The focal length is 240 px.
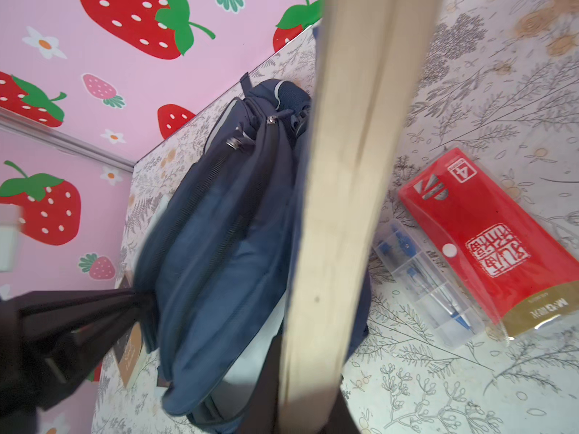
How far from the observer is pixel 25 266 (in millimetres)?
624

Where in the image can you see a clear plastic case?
(424, 286)

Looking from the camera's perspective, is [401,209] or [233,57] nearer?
[401,209]

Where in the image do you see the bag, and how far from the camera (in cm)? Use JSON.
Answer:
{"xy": [218, 241], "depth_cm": 18.1}

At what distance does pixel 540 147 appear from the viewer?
22.1cm

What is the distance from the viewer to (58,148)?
2.406 feet

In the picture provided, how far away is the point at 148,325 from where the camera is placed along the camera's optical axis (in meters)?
0.204

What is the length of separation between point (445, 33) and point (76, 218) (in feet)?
3.110

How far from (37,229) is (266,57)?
2.342 ft

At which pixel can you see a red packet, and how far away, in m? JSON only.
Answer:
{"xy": [492, 241], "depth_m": 0.221}

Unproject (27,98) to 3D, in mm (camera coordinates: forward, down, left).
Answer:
(616, -275, 645)

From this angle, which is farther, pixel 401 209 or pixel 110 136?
pixel 110 136

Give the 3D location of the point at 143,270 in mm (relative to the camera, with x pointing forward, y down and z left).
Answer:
(196, 39, 114)

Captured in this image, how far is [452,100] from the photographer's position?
277 millimetres

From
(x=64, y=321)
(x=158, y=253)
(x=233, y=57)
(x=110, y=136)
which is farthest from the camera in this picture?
(x=110, y=136)

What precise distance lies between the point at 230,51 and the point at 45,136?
0.582 m

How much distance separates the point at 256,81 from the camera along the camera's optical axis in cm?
53.0

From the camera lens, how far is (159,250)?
0.647ft

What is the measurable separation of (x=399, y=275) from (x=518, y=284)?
97 millimetres

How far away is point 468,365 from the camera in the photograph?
22.0 centimetres
